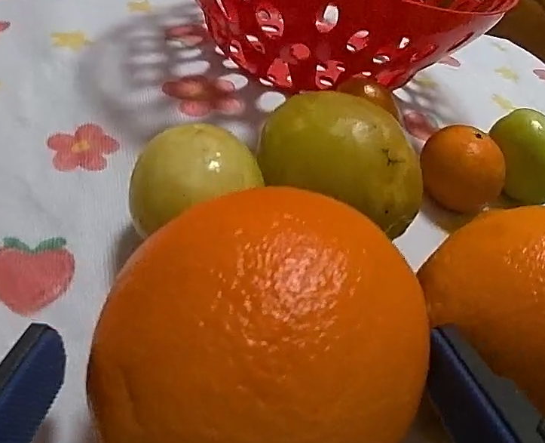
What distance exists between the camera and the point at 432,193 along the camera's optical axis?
22.5 cm

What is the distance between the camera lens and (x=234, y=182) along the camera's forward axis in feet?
0.474

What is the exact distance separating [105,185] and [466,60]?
350 mm

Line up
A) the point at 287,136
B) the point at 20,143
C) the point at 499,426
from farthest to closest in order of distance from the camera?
1. the point at 20,143
2. the point at 287,136
3. the point at 499,426

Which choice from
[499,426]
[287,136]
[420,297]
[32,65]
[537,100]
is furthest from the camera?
[537,100]

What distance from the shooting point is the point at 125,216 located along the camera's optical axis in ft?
0.600

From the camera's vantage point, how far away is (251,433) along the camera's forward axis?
7.0cm

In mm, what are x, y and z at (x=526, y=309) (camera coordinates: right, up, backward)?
(66, -23, -105)

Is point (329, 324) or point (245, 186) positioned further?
point (245, 186)

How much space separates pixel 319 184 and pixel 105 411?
0.344ft

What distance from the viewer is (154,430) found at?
0.233 ft

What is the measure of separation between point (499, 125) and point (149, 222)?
19.8 centimetres

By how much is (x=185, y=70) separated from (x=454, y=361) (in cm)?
23.5

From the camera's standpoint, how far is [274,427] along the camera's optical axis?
0.232 ft

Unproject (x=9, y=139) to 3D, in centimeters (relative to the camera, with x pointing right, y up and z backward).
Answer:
(-12.9, 3.9, -19.9)

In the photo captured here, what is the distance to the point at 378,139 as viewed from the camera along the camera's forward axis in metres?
0.159

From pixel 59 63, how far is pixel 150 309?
232 mm

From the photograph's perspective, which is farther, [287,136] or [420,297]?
[287,136]

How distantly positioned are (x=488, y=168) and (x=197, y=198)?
147mm

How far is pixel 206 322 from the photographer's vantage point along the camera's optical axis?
7.6cm

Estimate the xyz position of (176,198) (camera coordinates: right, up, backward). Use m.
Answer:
(-0.028, 0.007, -0.135)

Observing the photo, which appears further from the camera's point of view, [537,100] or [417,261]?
[537,100]

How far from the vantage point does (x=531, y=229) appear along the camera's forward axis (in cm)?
12.0
